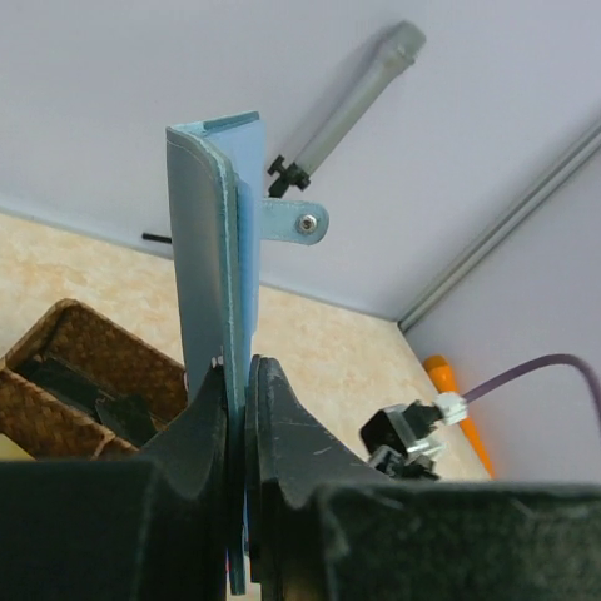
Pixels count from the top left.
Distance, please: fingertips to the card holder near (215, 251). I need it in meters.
About 0.049 meters from the card holder near (215, 251).
